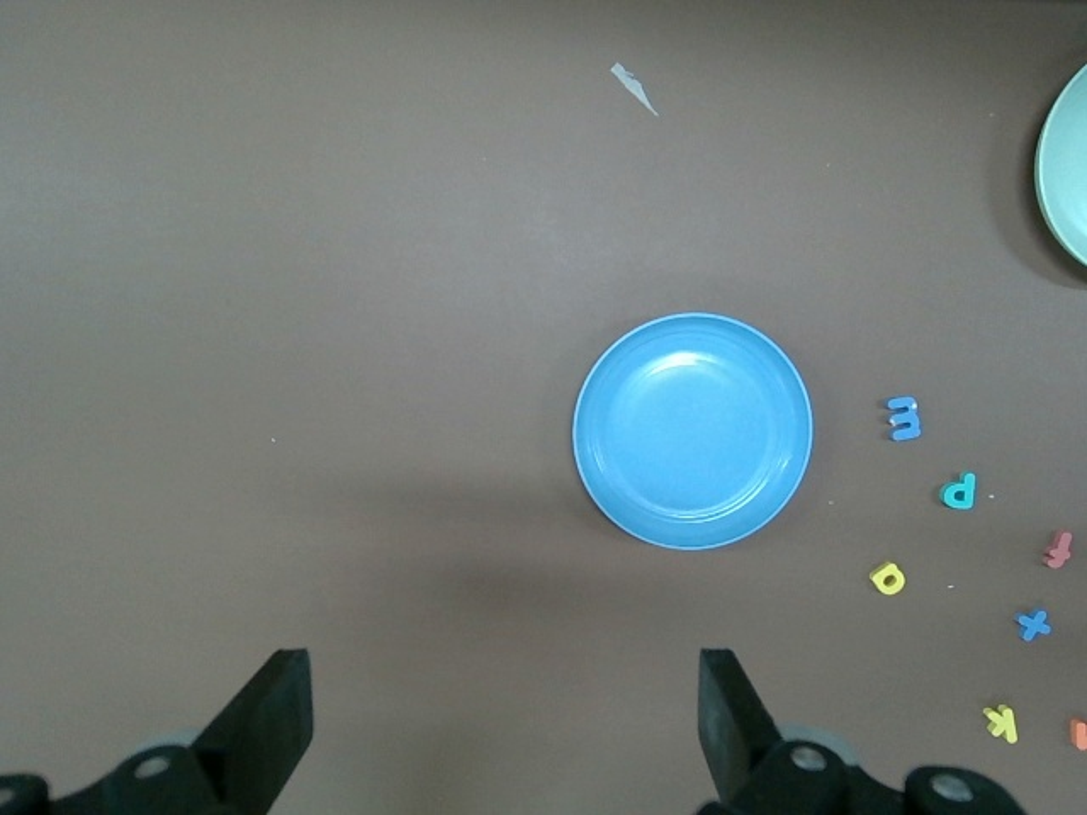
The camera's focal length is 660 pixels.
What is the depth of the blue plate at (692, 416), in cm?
54.4
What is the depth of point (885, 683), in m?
0.58
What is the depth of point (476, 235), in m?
0.55
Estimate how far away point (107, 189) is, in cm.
55.6
